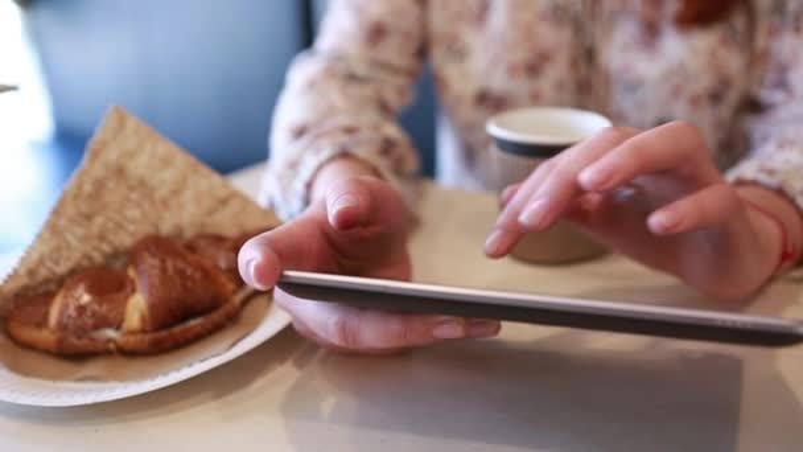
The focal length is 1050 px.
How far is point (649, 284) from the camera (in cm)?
69.8
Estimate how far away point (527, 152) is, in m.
0.683
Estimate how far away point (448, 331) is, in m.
0.553
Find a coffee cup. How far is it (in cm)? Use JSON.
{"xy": [526, 156], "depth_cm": 68.5}
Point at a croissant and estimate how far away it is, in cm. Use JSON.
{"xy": [138, 300], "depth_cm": 63.7}
